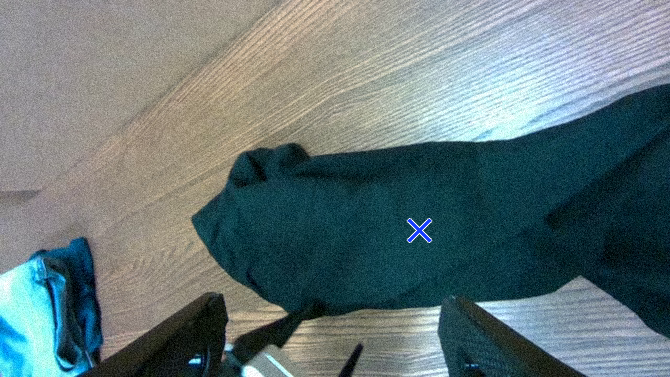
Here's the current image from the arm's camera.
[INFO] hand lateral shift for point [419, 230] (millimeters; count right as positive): 80
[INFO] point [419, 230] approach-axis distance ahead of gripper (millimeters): 201
